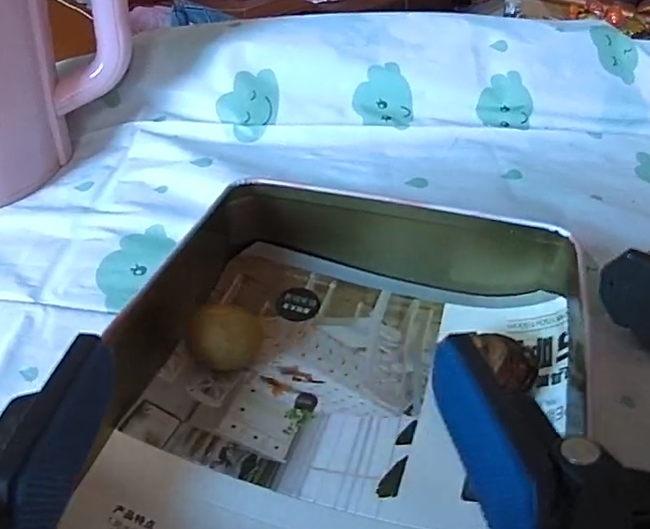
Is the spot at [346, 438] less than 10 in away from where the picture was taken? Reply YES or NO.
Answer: YES
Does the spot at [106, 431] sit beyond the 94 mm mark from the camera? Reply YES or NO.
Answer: YES
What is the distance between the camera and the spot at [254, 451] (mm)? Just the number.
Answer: 181
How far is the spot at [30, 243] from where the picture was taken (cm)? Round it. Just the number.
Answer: 27
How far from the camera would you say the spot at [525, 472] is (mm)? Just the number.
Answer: 79
